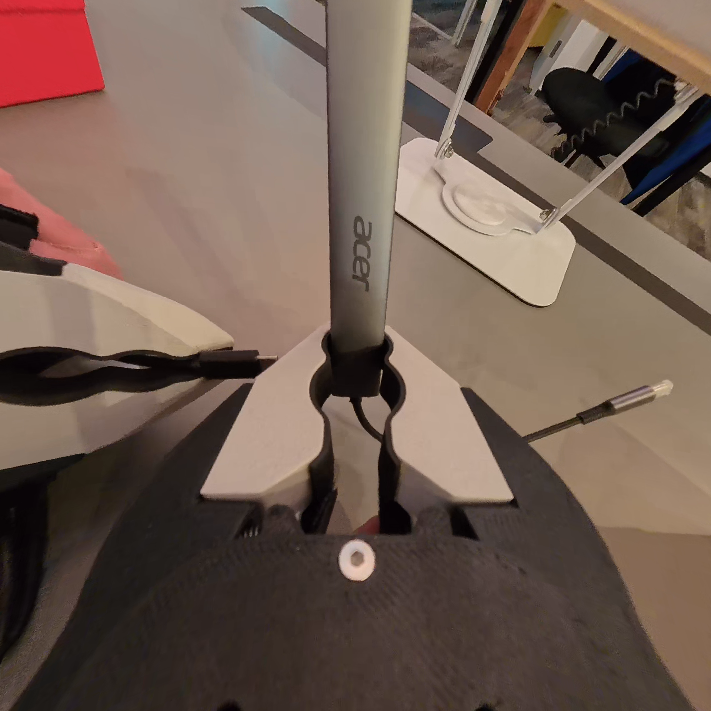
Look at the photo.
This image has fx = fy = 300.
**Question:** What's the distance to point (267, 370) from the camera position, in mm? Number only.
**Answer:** 100

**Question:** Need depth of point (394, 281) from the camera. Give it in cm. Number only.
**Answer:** 24.5

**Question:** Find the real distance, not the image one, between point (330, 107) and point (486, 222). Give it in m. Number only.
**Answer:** 0.272

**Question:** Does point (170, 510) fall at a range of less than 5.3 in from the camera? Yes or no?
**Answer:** yes

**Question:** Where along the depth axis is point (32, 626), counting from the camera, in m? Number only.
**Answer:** 0.110

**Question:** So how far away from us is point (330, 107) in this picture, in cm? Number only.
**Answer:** 8.1

